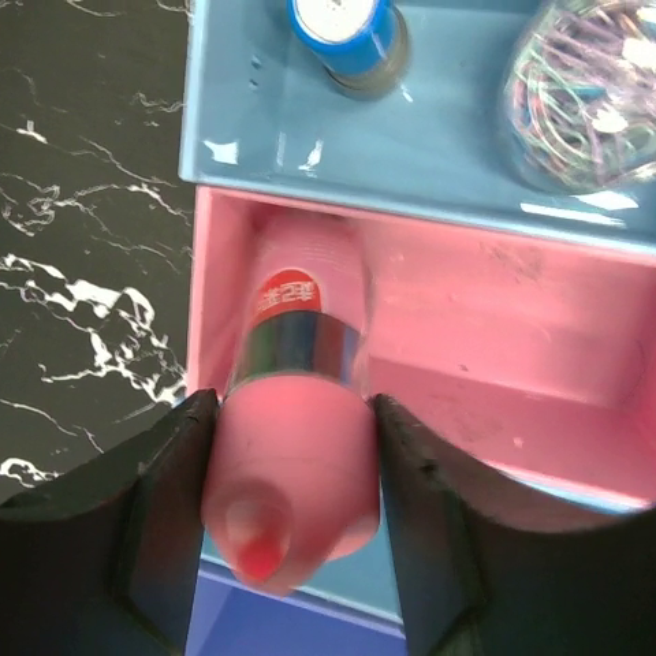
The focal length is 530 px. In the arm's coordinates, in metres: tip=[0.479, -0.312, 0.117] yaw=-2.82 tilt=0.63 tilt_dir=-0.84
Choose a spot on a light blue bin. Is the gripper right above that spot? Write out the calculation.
Light blue bin: pixel (276, 152)
Going straight down, the gripper lands at: (297, 402)
Error right in the image ≈ -0.035 m
Error up in the image ≈ 0.070 m
Image right, in the arm's axes = (cos(yaw), sin(yaw)) = (cos(-2.82), sin(-2.82)) = (-0.949, -0.316)
Image up, in the arm's axes = (-sin(yaw), cos(yaw)) = (0.316, -0.949)
Move = error right × image right + error up × image up = -0.035 × (-0.949, -0.316) + 0.070 × (0.316, -0.949) = (0.055, -0.055) m
Goal = tip + move = (0.479, -0.312) + (0.055, -0.055) = (0.534, -0.367) m
Length of the move = √(0.055² + (-0.055)²) = 0.078 m
Lined up (within 0.02 m)? 0.078 ≥ 0.02, so no
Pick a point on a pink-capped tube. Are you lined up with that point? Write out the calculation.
Pink-capped tube: pixel (301, 323)
Going straight down, the gripper lands at: (297, 402)
Error right in the image ≈ 0.000 m
Error up in the image ≈ 0.023 m
Image right, in the arm's axes = (cos(yaw), sin(yaw)) = (cos(-2.82), sin(-2.82)) = (-0.949, -0.316)
Image up, in the arm's axes = (-sin(yaw), cos(yaw)) = (0.316, -0.949)
Move = error right × image right + error up × image up = 0.000 × (-0.949, -0.316) + 0.023 × (0.316, -0.949) = (0.007, -0.022) m
Goal = tip + move = (0.479, -0.312) + (0.007, -0.022) = (0.486, -0.334) m
Length of the move = √(0.007² + (-0.022)²) = 0.023 m
Lined up (within 0.02 m)? 0.023 ≥ 0.02, so no
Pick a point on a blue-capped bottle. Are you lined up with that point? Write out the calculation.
Blue-capped bottle: pixel (343, 33)
Going straight down, the gripper lands at: (297, 402)
Error right in the image ≈ 0.004 m
Error up in the image ≈ 0.099 m
Image right, in the arm's axes = (cos(yaw), sin(yaw)) = (cos(-2.82), sin(-2.82)) = (-0.949, -0.316)
Image up, in the arm's axes = (-sin(yaw), cos(yaw)) = (0.316, -0.949)
Move = error right × image right + error up × image up = 0.004 × (-0.949, -0.316) + 0.099 × (0.316, -0.949) = (0.027, -0.095) m
Goal = tip + move = (0.479, -0.312) + (0.027, -0.095) = (0.506, -0.407) m
Length of the move = √(0.027² + (-0.095)²) = 0.099 m
Lined up (within 0.02 m)? 0.099 ≥ 0.02, so no
